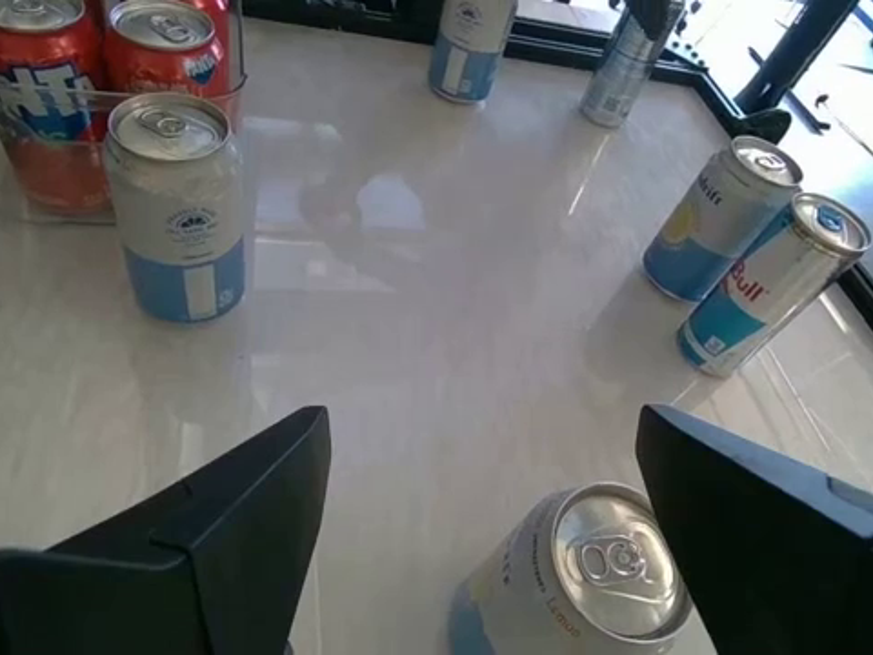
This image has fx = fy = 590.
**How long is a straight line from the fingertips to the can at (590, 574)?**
Roughly 11.0 cm.

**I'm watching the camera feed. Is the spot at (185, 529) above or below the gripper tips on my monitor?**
Below.

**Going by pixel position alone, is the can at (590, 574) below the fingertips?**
Yes.

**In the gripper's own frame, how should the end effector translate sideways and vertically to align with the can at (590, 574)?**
Right by 4.0 cm and down by 8.6 cm.

